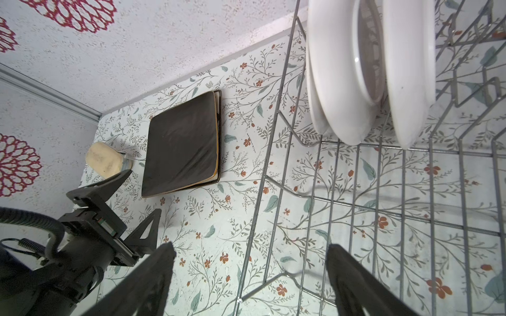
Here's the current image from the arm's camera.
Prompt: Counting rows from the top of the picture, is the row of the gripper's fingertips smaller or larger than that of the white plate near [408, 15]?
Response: larger

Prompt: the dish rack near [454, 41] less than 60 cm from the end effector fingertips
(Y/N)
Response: Y

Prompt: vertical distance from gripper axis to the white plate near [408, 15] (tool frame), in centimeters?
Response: up by 11.4 cm

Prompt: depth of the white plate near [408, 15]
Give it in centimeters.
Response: 13.0 cm

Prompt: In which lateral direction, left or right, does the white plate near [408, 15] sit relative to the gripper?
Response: right

